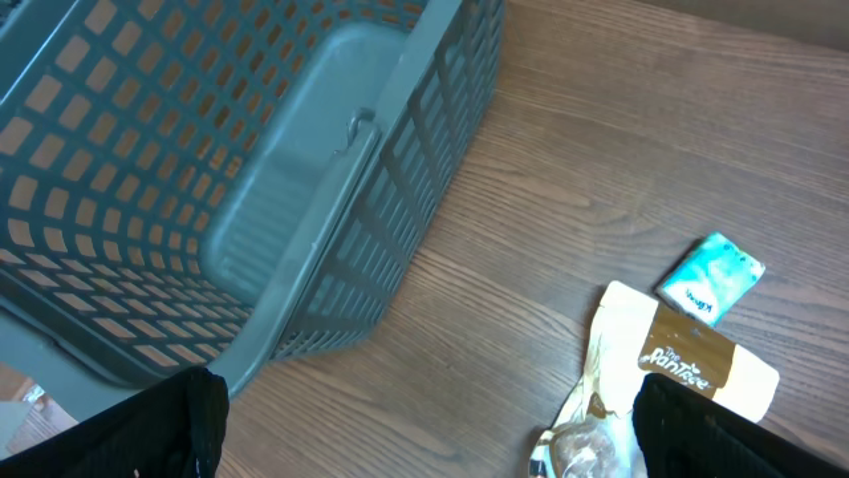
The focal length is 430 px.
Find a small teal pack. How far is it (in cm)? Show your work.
Pixel: (718, 272)
Edge pixels: (681, 311), (739, 250)
Size in the image = √((739 - 681)² + (311 - 250)²) = 84 px
Physical size ≈ 7.6 cm
Distance = focal length × physical size / size in the image = 430 × 7.6 / 84 = 38.9 cm
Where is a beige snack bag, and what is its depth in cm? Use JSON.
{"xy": [646, 340], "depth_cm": 35.8}
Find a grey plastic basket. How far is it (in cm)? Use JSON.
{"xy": [236, 133], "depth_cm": 47.2}
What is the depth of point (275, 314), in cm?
18.0
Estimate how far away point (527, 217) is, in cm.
45.5
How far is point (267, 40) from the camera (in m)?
0.466
